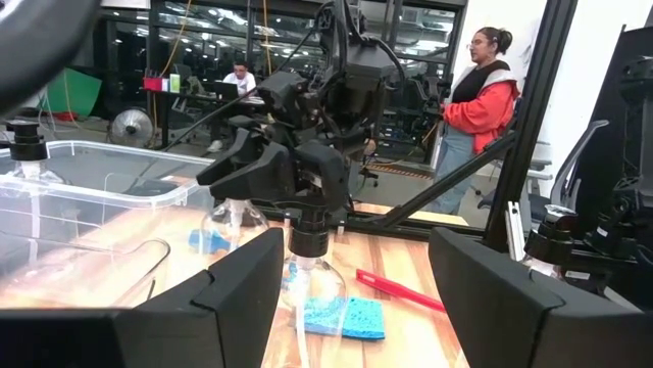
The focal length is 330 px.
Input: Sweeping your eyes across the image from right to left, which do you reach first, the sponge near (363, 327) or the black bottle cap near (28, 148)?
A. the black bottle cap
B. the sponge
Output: B
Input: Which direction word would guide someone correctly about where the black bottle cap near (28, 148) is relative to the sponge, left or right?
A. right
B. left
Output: B
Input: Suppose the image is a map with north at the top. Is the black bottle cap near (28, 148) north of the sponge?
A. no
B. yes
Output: B
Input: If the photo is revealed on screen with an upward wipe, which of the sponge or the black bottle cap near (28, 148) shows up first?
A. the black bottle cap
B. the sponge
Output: B
